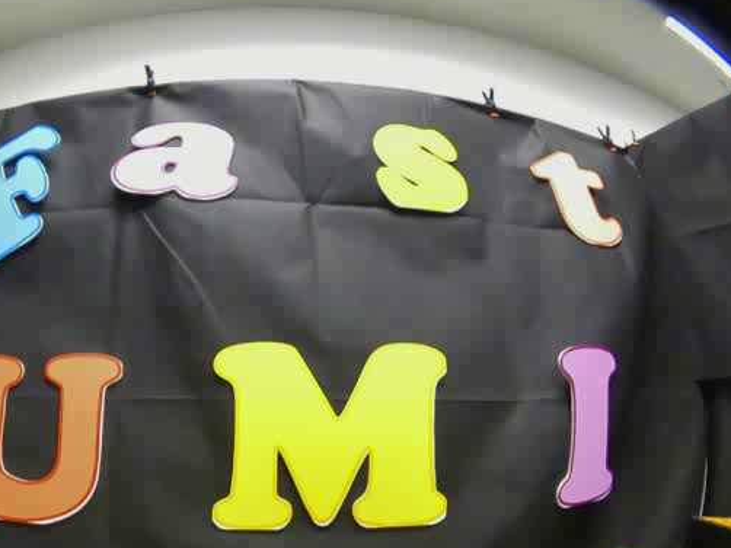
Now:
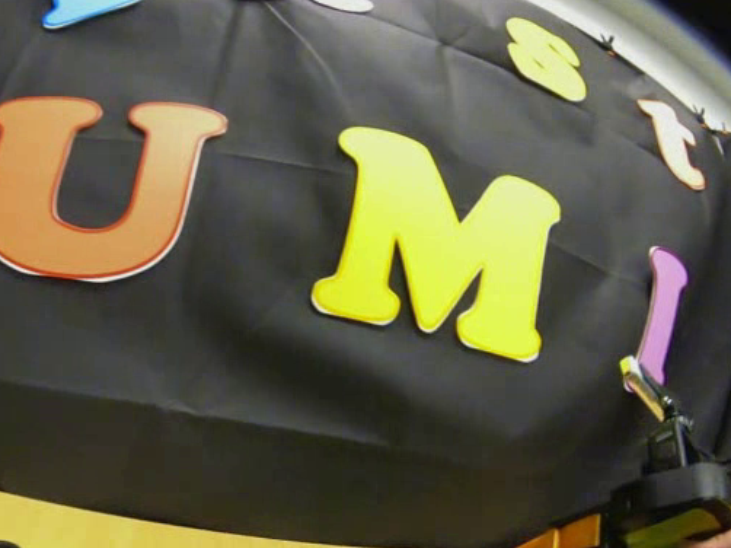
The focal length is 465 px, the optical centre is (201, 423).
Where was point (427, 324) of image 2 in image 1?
[322, 518]
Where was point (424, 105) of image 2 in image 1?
[292, 294]
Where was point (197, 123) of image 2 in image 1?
[98, 373]
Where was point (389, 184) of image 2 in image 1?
[263, 401]
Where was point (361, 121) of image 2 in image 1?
[232, 338]
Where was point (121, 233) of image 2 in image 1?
[54, 483]
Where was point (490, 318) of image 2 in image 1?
[385, 496]
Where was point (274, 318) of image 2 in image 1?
[184, 539]
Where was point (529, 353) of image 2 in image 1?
[436, 515]
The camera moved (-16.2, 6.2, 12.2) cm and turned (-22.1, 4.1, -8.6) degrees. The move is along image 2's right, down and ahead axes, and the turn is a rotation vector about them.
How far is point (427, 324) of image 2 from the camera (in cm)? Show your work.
Match in image 1: (322, 518)
Lens distortion: too large to triangulate
Depth by eye ~ 51.1 cm
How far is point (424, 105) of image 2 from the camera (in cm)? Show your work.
Match in image 1: (292, 294)
Lens distortion: too large to triangulate
Depth by eye ~ 42.4 cm
